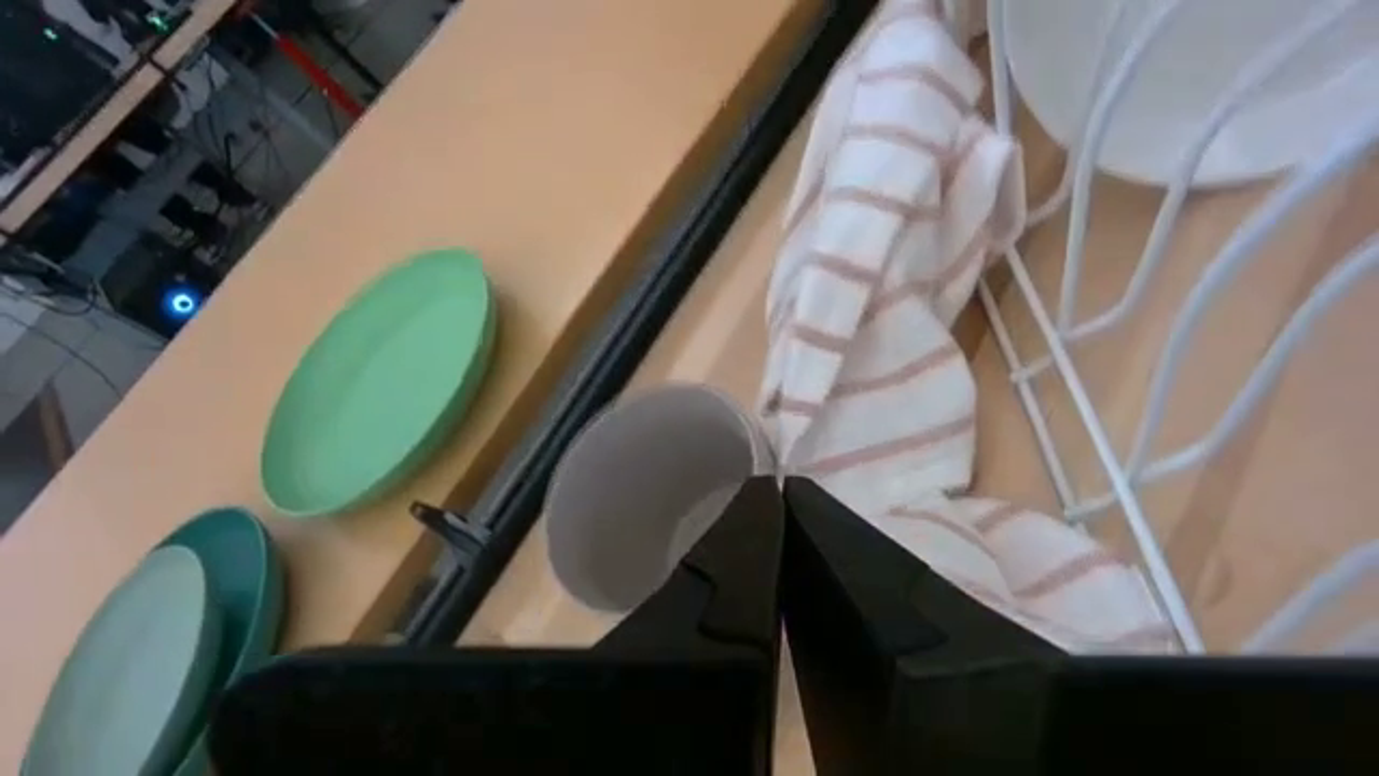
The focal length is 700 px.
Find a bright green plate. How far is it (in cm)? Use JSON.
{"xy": [384, 380], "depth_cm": 59.6}
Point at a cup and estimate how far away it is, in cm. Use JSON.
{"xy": [662, 455], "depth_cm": 32.1}
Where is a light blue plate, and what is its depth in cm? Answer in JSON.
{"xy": [126, 697], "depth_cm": 48.6}
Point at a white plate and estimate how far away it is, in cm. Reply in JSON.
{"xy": [1272, 141], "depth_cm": 31.4}
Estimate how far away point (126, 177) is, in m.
2.353
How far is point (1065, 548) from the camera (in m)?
0.265
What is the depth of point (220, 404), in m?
0.760
